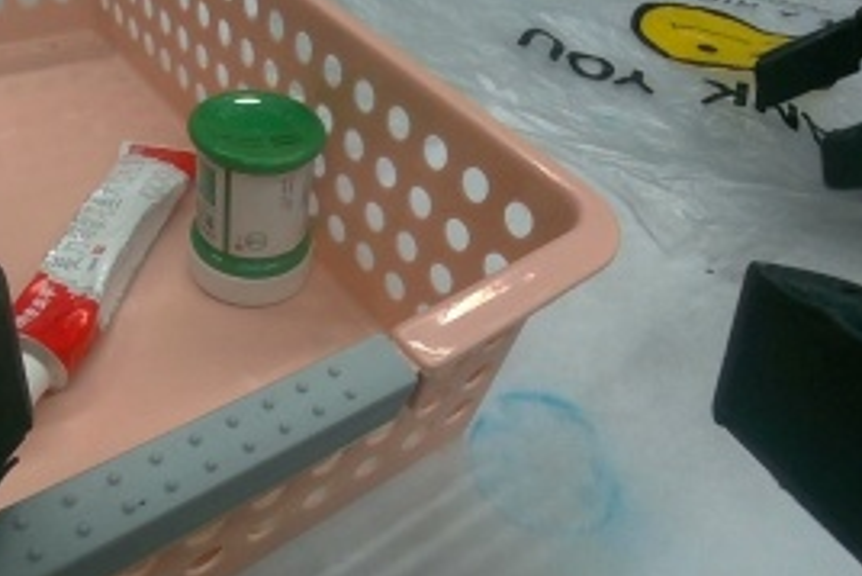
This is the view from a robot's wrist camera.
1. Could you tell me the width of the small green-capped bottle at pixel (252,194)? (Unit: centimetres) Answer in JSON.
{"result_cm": 3.4}
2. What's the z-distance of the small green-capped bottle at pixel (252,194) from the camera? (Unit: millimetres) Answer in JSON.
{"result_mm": 197}
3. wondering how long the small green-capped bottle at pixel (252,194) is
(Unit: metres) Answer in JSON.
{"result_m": 0.064}
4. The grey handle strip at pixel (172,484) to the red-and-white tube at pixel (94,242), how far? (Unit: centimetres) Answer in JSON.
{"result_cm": 14.0}
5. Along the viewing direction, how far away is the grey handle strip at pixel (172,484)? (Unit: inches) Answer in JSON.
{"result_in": 3.7}
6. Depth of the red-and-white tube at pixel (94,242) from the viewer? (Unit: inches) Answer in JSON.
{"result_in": 8.4}
